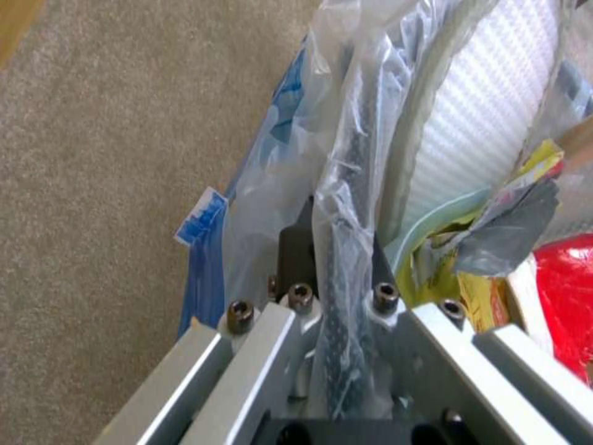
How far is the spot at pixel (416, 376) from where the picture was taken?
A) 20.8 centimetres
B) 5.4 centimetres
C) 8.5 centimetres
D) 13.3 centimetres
C
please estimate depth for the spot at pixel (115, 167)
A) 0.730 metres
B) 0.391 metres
B
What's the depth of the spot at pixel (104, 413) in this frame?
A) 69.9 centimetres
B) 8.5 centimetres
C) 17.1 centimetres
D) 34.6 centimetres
D
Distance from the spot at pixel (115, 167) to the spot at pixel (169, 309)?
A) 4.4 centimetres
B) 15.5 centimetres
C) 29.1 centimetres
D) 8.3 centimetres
B
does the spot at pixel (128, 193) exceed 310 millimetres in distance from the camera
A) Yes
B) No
A
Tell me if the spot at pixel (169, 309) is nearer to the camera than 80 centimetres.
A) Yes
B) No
A
